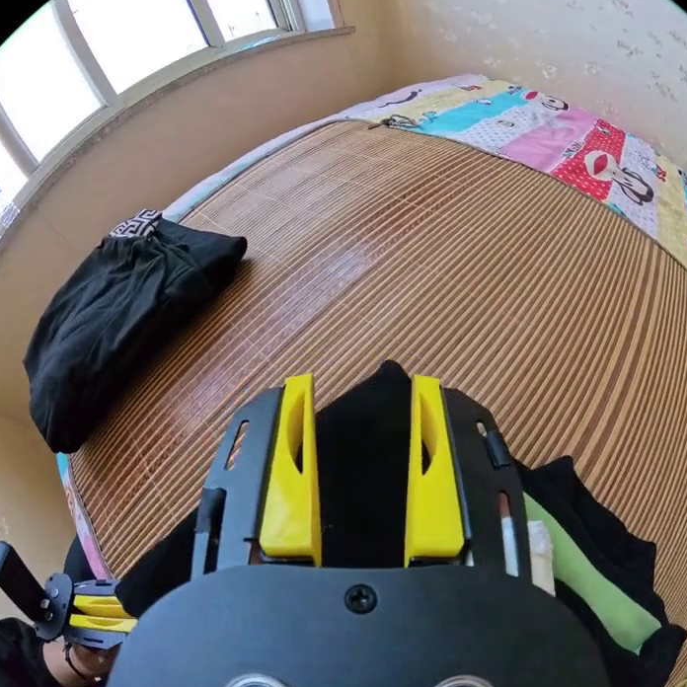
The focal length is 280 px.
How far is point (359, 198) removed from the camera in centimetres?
40.0

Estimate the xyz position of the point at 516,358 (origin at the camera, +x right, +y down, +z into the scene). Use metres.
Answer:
(0.163, 0.010, 0.230)

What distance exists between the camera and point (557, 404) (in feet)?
0.66

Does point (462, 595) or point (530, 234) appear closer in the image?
point (462, 595)

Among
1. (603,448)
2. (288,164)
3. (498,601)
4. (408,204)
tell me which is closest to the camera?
(498,601)

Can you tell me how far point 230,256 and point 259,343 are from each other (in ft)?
0.43

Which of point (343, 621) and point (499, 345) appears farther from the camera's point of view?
point (499, 345)

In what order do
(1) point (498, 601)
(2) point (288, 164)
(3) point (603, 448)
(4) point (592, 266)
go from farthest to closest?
(2) point (288, 164)
(4) point (592, 266)
(3) point (603, 448)
(1) point (498, 601)

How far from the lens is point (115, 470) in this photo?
0.800ft

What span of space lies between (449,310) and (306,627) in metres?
0.28

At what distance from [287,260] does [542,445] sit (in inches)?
13.90

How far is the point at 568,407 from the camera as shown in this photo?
0.20m

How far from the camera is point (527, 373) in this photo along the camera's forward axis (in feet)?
0.73

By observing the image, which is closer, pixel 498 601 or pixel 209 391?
pixel 498 601

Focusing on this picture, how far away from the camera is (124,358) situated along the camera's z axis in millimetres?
278

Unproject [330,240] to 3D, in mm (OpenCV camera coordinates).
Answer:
(-18, -138, 360)

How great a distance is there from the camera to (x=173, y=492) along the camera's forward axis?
22.0 centimetres

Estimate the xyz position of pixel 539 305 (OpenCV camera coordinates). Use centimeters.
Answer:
(20.8, -4.8, 25.2)

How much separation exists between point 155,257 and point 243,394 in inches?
9.53

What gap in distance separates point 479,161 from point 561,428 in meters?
0.47

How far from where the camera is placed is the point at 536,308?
0.824 ft

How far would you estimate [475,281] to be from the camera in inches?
11.18

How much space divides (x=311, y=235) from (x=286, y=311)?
13.1cm
